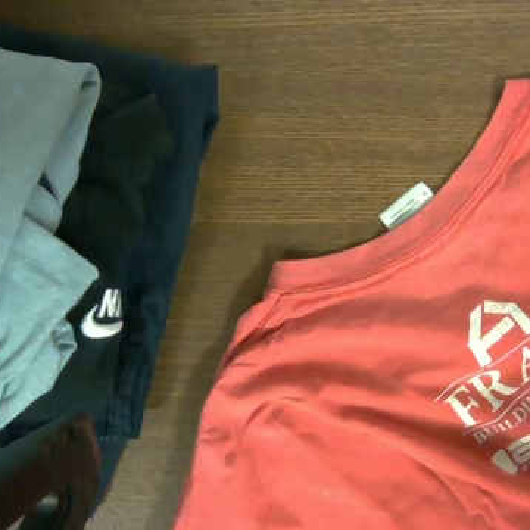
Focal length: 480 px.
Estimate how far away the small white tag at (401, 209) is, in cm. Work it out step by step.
Real size ~ 3.6 cm
Edge pixels: (383, 225), (429, 187)
Size in the image = sqrt((429 - 383)**2 + (225 - 187)**2) = 60 px
Distance from the camera = focal length * real size / size in the image = 480 * 3.6 / 60 = 28.8 cm
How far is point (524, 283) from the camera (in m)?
0.281
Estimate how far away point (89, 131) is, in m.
0.224
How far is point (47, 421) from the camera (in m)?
0.241
